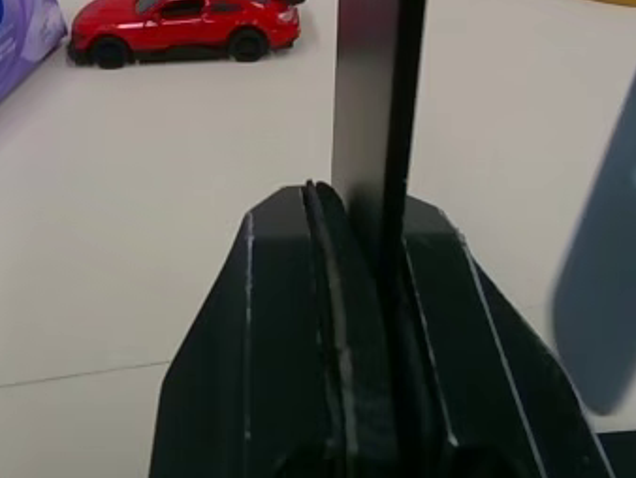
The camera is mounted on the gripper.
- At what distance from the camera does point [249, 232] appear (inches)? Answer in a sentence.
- The depth of point [249, 232] is 2.9 inches.
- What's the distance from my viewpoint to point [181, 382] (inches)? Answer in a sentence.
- The depth of point [181, 382] is 2.6 inches.
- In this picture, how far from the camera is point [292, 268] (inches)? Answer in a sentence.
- The depth of point [292, 268] is 2.8 inches.
